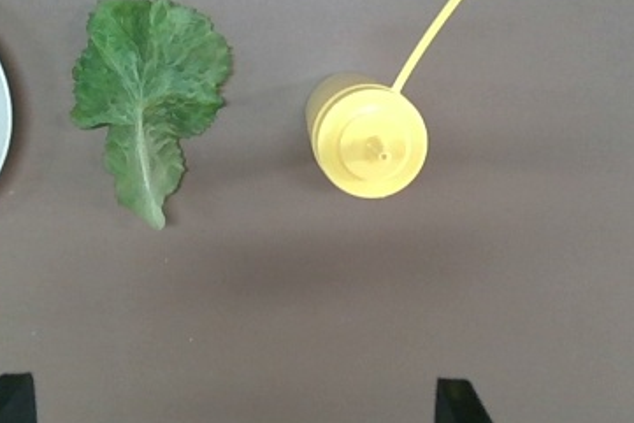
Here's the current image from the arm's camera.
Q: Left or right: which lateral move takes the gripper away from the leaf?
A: Right.
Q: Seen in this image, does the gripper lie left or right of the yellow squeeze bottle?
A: Left.
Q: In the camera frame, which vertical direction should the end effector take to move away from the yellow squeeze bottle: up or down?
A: Down.
